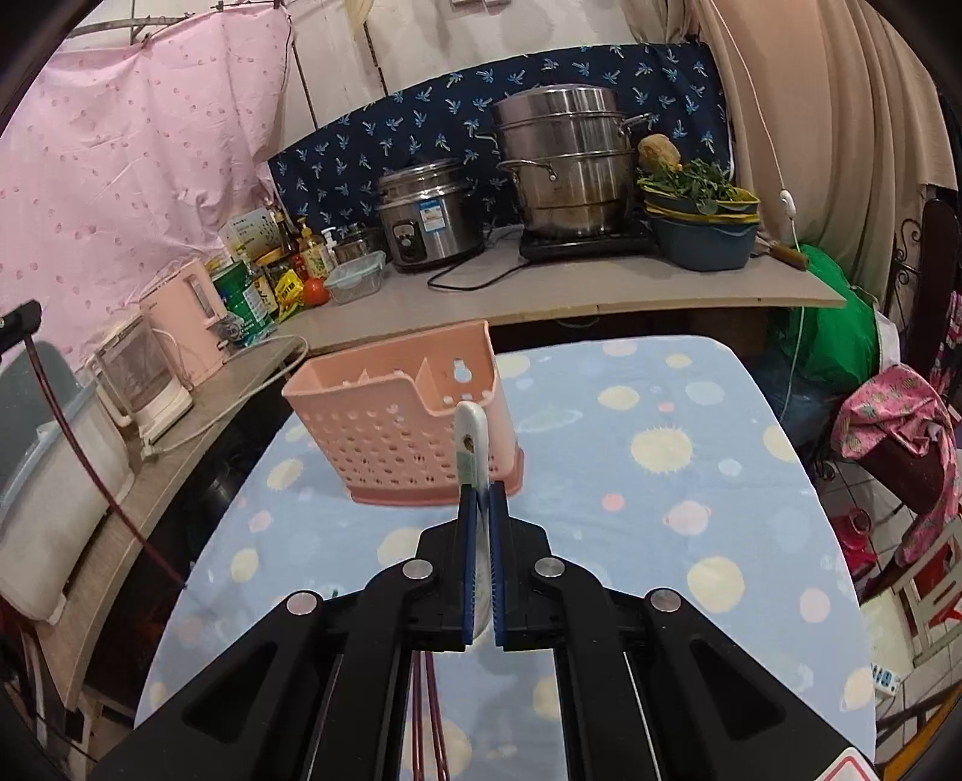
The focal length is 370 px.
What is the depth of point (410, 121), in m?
0.832
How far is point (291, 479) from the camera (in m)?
0.428
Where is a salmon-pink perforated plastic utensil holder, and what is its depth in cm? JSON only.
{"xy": [379, 405], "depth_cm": 27.7}
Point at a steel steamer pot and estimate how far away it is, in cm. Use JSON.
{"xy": [563, 136], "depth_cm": 54.1}
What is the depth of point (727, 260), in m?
0.529
